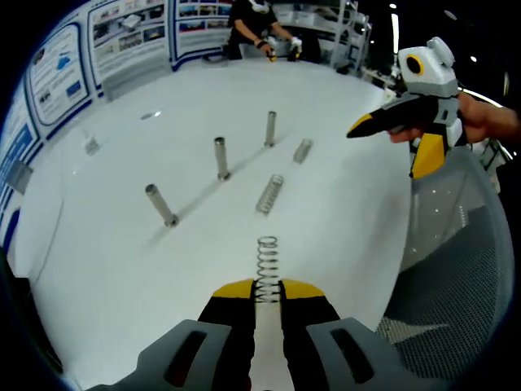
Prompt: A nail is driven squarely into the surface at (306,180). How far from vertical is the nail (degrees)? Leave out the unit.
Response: 0

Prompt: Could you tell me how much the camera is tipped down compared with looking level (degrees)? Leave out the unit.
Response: 52

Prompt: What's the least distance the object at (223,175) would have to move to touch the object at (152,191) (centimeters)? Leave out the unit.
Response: 7.1

